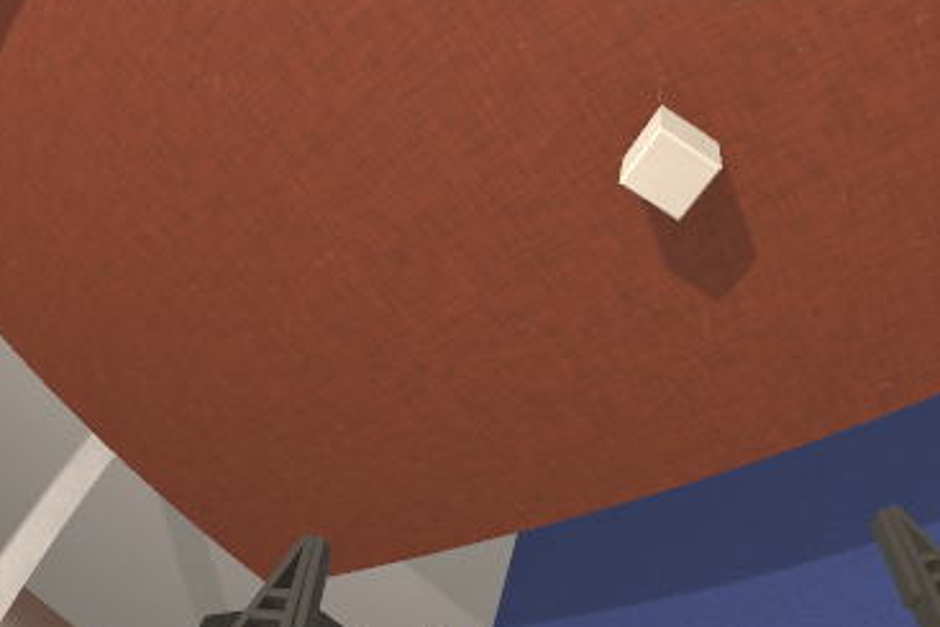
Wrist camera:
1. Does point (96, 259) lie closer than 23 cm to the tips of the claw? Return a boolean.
false
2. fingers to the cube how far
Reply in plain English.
The distance separating the cube from the fingertips is 17.3 cm.
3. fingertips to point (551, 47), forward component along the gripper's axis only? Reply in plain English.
Only counting the approach direction, point (551, 47) is forward of the fingertip plane by 20.4 cm.
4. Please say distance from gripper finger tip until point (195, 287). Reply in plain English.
The gap from the gripper tips to point (195, 287) is around 34.7 cm.
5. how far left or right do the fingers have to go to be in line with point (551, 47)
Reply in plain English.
Measured sideways from the fingers, the position of point (551, 47) is 0.4 cm left.
